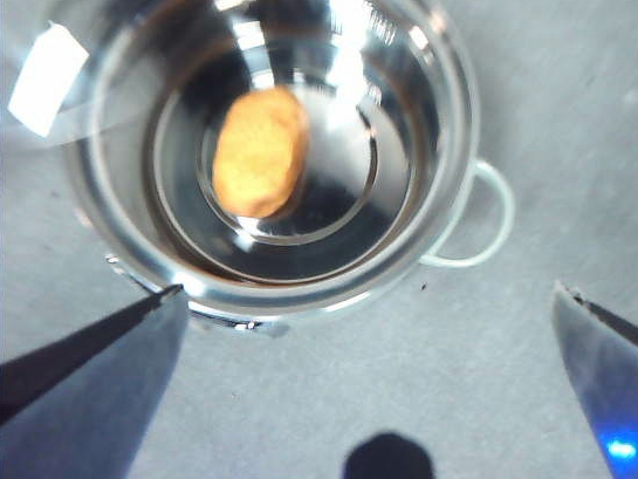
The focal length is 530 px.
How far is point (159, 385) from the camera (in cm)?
10.4
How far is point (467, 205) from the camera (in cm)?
44.7
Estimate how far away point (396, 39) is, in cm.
35.1
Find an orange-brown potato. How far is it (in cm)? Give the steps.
Pixel: (261, 151)
Endpoints: (249, 217), (272, 86)
Span in the image = √((272 − 249)² + (217 − 86)²) = 133 px
Actual span ≈ 8.6 cm
Depth = focal length × actual span ÷ span in the image = 530 × 8.6 ÷ 133 = 34.3 cm
